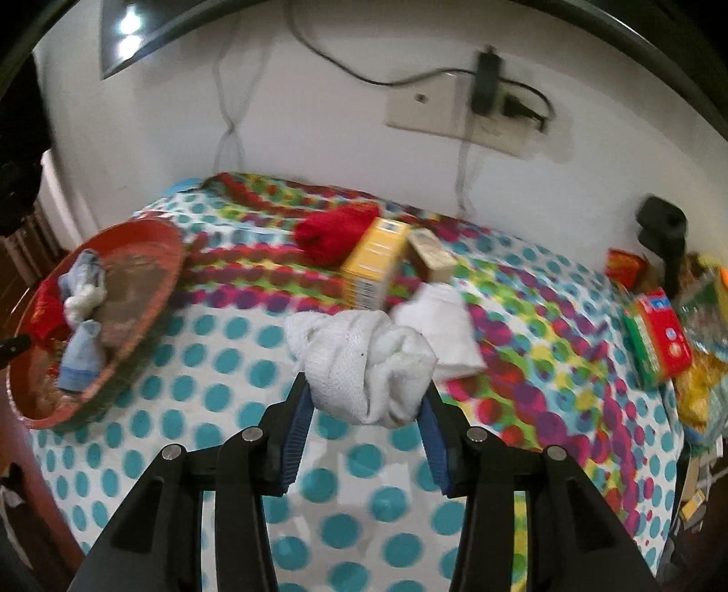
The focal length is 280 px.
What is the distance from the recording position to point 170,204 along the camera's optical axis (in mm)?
347

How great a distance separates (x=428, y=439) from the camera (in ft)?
0.293

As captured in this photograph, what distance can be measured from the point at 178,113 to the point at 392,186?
34.6 centimetres

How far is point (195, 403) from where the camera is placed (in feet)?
0.556

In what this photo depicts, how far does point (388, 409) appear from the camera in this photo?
0.098 m

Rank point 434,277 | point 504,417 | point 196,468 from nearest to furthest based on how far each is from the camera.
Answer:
1. point 196,468
2. point 504,417
3. point 434,277

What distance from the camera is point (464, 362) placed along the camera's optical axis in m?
0.183

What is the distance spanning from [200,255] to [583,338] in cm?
42.1

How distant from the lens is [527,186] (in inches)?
11.69

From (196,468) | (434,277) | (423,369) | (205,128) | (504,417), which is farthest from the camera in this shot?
(205,128)

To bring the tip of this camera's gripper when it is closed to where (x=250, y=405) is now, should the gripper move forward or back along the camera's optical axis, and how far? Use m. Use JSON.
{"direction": "forward", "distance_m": 0.044}

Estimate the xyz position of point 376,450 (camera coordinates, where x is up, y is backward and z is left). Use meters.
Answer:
(-0.088, -0.159, -0.009)

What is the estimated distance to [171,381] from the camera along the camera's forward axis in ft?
0.583

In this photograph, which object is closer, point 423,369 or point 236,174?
point 423,369

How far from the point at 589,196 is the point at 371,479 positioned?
41.7cm

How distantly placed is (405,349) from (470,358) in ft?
0.328

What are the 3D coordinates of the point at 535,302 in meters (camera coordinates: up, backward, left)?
(0.007, -0.250, -0.177)

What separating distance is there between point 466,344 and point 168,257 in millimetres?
328

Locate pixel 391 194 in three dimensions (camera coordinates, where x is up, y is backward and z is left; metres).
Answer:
(0.160, -0.370, -0.040)

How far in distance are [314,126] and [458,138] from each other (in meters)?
0.183

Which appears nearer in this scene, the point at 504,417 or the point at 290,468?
the point at 290,468

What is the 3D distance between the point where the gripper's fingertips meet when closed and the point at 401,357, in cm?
3.4

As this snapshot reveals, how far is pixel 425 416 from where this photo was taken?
96 millimetres

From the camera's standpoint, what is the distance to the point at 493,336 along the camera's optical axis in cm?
22.0

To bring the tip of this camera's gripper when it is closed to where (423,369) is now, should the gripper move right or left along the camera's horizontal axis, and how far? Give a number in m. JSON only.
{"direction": "right", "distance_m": 0.021}

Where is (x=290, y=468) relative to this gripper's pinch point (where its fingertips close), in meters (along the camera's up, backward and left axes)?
(-0.011, 0.057, 0.023)

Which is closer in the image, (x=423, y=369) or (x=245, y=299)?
(x=423, y=369)
